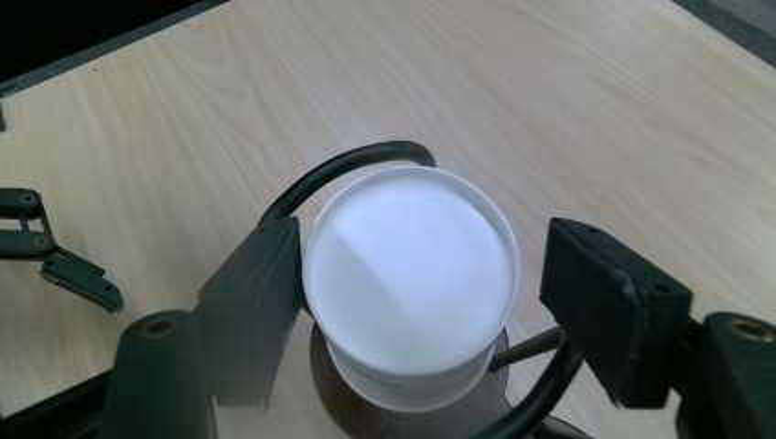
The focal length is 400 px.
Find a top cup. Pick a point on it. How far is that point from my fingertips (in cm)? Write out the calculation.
Where the fingertips would meet: pixel (418, 242), depth ≈ 11.2 cm
Top cup: pixel (412, 275), depth ≈ 10.4 cm
Forward = object depth − fingertip depth = 10.4 − 11.2 = -0.8 cm
Right of the fingertips ≈ -0.2 cm
Down from the fingertips ≈ 0.8 cm
Total distance = √(forward² + right² + down²) = √((-0.8)² + (-0.2)² + 0.8²) = 1.1 cm
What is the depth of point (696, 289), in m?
0.23
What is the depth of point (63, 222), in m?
0.27
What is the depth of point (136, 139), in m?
0.30
